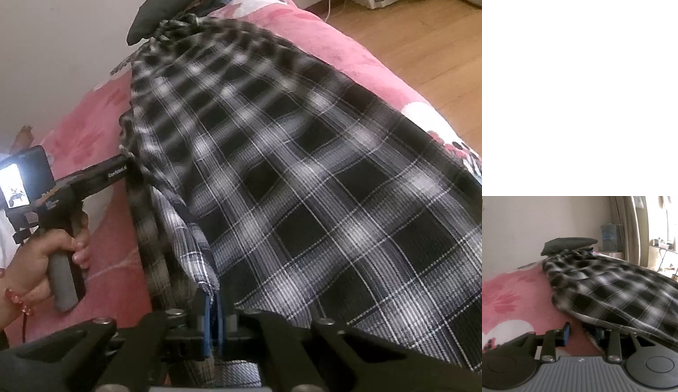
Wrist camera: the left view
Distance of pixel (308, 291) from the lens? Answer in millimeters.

Depth: 190 millimeters.

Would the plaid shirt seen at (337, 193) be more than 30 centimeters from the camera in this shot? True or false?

false

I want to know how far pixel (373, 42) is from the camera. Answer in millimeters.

1178 millimeters from the camera.

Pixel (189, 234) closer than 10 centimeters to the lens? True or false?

false

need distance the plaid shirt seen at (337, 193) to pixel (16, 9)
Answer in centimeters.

Estimated: 190.7 centimeters.

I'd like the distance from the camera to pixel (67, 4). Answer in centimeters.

About 132.9 centimeters from the camera.

